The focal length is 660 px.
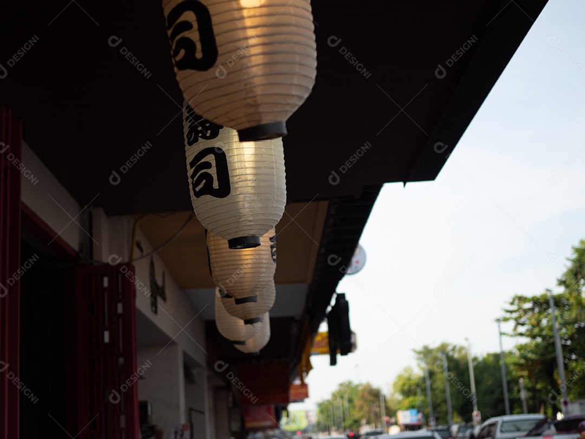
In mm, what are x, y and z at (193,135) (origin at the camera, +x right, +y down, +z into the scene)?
(-557, -471, 3699)

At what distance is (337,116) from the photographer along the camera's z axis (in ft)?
18.5

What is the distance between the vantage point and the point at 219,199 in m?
3.50

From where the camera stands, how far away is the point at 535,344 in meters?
38.9

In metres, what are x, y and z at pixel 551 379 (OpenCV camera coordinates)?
(15.15, 9.35, 38.38)

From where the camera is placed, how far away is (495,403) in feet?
189

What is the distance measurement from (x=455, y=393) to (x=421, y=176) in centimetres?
6638

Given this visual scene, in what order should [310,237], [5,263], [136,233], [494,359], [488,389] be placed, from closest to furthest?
[5,263]
[136,233]
[310,237]
[488,389]
[494,359]

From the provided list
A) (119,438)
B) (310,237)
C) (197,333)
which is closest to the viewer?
(119,438)

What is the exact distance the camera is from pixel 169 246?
10.4m

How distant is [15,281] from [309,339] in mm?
12031

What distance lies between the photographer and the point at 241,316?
5.80m

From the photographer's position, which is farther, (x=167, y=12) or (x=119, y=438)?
(x=119, y=438)

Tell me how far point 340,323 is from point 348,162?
4.69m

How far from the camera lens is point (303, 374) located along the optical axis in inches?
682

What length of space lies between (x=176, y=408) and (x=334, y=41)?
27.2 feet

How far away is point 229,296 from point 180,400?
6.23 metres

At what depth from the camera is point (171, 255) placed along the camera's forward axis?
10.8m

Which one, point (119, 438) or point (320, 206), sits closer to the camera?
point (119, 438)

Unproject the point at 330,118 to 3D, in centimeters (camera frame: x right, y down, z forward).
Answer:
(33, -87, 568)

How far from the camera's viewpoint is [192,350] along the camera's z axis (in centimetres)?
1354

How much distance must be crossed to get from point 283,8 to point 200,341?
1316 cm

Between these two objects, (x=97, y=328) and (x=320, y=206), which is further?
(x=320, y=206)
